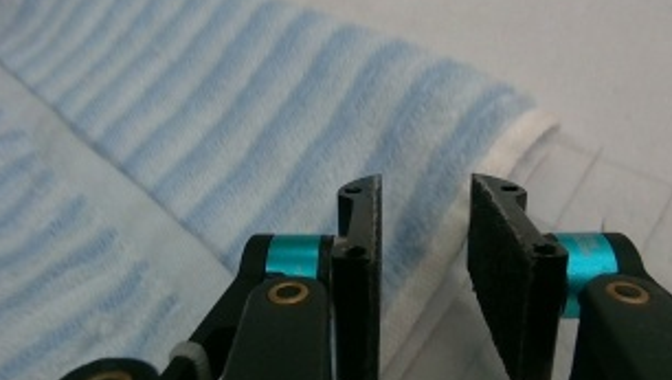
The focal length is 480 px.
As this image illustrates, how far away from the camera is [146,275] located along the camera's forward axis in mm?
128

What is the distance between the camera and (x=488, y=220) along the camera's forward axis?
8.5 centimetres

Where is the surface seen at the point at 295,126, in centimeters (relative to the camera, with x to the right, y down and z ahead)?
(-1.2, -1.9, 14.4)

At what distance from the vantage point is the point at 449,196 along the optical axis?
0.335 ft

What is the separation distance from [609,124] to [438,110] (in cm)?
4.9

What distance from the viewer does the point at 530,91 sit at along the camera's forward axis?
13.5 cm

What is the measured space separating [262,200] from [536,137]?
72 mm

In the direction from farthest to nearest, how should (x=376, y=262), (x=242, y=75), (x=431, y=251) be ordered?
1. (x=242, y=75)
2. (x=431, y=251)
3. (x=376, y=262)

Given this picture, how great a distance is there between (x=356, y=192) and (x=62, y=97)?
6.52 inches

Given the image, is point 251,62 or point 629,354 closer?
point 629,354

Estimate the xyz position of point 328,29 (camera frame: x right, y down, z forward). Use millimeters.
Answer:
(-2, -54, 163)

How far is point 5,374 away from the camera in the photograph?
118 mm

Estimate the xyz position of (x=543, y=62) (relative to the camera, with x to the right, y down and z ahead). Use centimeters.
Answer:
(6.2, -3.8, 13.9)

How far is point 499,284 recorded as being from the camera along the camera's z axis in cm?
7.9

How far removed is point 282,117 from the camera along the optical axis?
149 mm

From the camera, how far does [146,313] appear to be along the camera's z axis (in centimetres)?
11.8

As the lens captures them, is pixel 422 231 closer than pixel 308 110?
Yes

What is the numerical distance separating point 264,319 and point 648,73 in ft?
0.41

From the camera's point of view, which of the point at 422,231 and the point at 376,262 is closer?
the point at 376,262

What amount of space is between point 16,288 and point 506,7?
171 millimetres

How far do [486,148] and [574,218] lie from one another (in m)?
0.03

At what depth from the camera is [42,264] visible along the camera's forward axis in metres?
0.14

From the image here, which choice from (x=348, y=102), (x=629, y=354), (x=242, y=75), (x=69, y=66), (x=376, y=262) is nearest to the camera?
(x=629, y=354)
